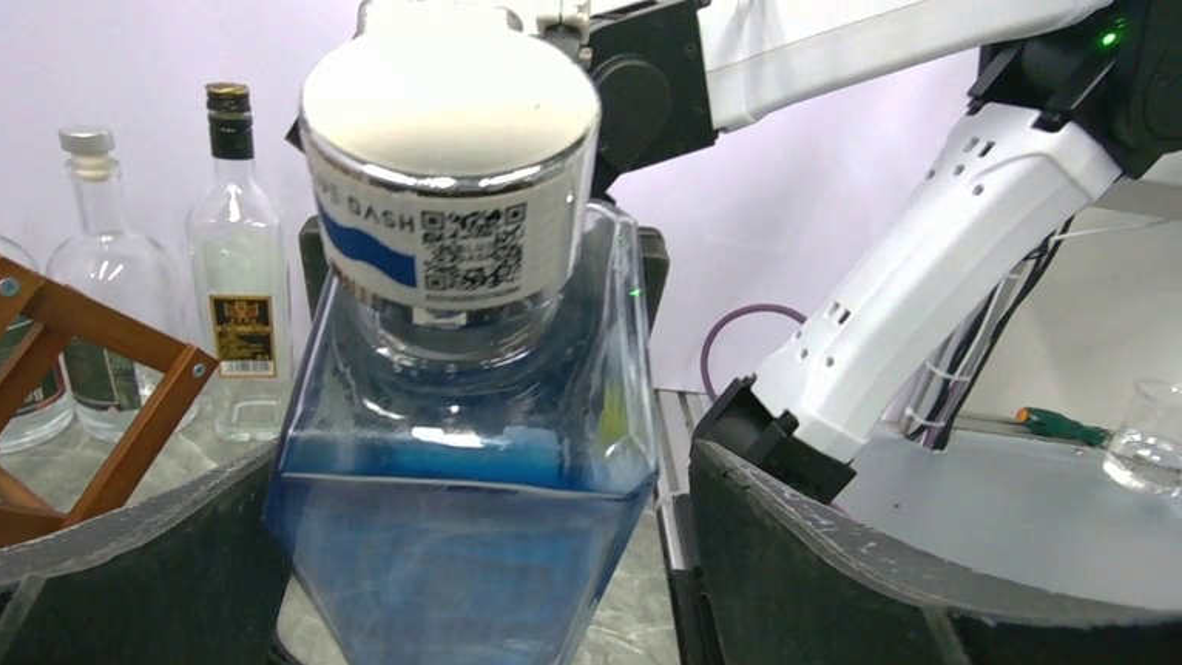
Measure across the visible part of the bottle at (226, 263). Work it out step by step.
Real span ≈ 6.6 cm
Edge pixels: (193, 268), (284, 255)
Apparent span = √((284 − 193)² + (268 − 255)²) = 92 px
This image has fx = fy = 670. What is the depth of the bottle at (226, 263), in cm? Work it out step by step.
Depth = focal length × real span / apparent span = 670 × 6.6 / 92 = 48.1 cm
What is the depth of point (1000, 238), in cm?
32.9
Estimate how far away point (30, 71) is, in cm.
60.4
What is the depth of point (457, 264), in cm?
7.2
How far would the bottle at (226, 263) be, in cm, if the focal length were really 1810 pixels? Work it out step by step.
Depth = focal length × real span / apparent span = 1810 × 6.6 / 92 = 129.8 cm
